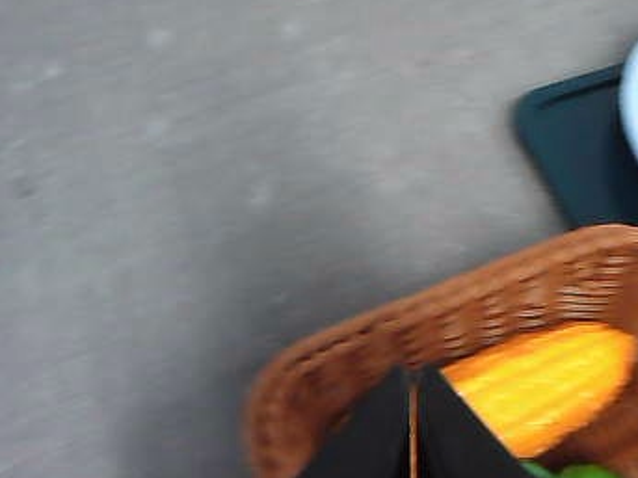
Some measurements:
The camera sees pixel (181, 220) at a depth of 47.3 cm.
From the look of it, pixel (562, 159) is 45.9 cm from the camera.
The distance between the camera and pixel (495, 330) comes out to 37.2 cm.
Looking at pixel (532, 149) and pixel (361, 341), the one further back is pixel (532, 149).
The distance between the lens and pixel (317, 60) is 52.3 cm.
